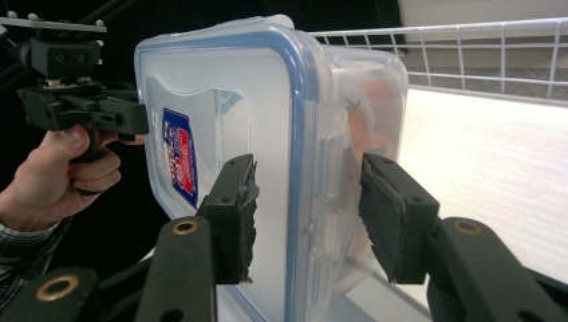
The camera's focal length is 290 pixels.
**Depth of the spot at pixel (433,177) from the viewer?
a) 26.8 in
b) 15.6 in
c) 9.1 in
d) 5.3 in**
b

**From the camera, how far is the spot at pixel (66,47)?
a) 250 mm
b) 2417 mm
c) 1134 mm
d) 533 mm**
a

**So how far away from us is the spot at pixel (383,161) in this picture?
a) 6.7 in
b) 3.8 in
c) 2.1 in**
b

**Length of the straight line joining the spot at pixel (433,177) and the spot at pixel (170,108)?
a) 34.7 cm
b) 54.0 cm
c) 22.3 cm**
a

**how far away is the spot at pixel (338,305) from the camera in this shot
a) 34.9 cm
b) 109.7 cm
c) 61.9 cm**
a

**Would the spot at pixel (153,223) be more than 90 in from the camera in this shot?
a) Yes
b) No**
b

